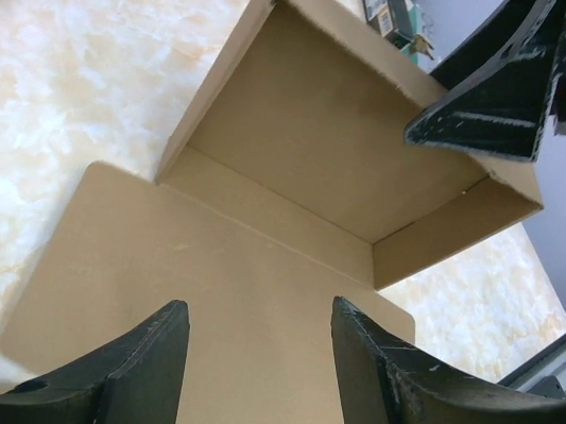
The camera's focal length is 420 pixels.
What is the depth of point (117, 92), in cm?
37.8
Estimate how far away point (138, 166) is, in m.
0.36
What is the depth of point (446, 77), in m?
0.30
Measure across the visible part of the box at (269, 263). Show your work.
Actual span: about 29.9 cm
Edge pixels: (178, 418), (395, 49)
Span in the image = sqrt((395 - 178)^2 + (418 - 49)^2) = 428 px
